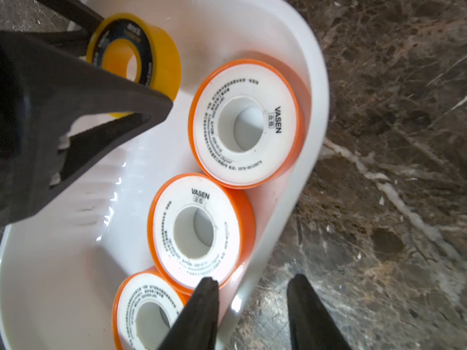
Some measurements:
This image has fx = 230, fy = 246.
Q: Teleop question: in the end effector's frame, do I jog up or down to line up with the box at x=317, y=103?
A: For pointing at the box at x=317, y=103, the required vertical shift in gripper coordinates is up.
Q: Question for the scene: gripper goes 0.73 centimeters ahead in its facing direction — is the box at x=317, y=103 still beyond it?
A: Yes
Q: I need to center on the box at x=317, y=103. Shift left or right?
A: From the hand's current position, the box at x=317, y=103 is to the right.
